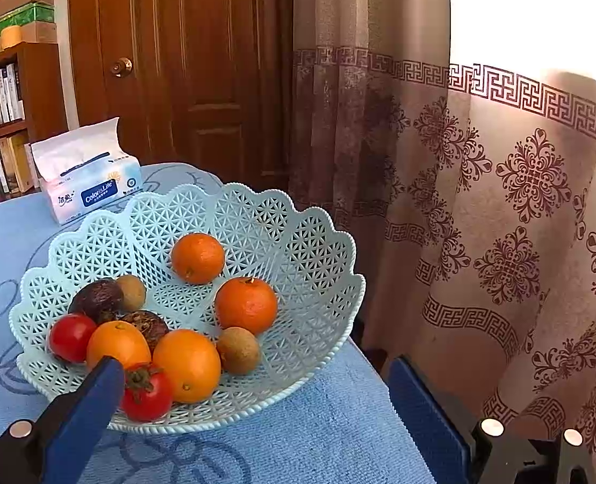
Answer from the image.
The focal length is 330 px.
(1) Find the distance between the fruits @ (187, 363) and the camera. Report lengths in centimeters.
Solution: 14.5
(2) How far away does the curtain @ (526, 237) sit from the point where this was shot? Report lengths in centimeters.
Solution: 44.9
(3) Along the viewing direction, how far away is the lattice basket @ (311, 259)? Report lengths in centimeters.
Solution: 23.3
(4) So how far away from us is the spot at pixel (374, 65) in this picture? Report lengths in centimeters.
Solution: 68.7
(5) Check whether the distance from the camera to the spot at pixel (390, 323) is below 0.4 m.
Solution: No.
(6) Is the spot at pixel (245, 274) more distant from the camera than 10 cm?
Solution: Yes.
